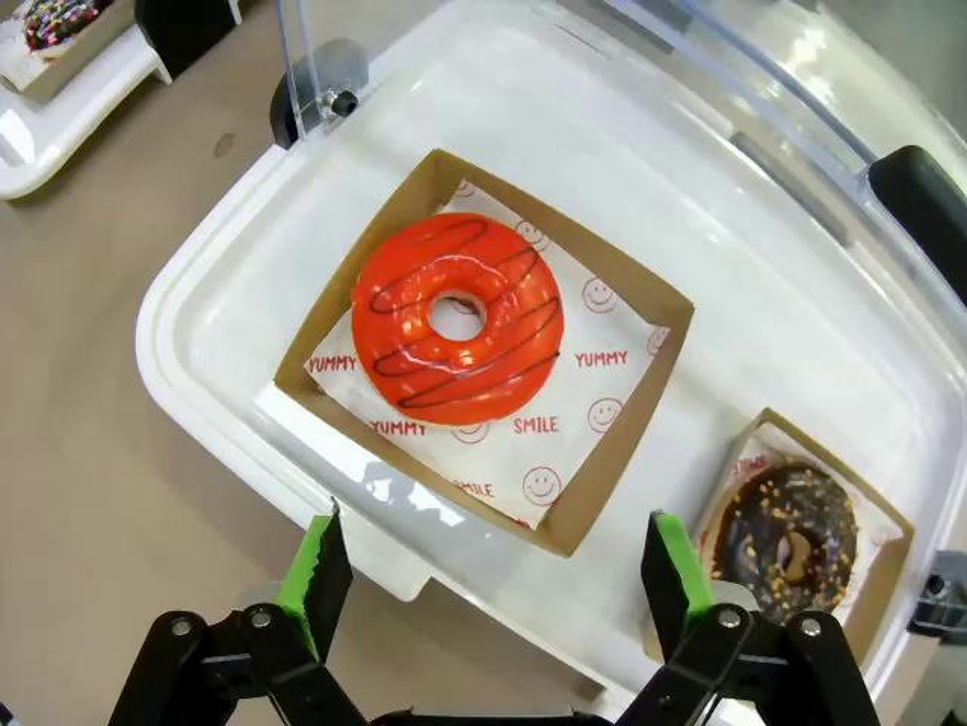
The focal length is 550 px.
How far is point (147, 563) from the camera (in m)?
0.22
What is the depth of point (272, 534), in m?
0.23
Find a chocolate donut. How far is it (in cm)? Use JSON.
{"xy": [783, 543], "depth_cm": 23.1}
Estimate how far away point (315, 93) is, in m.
0.20
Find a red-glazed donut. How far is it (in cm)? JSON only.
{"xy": [438, 378], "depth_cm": 21.6}
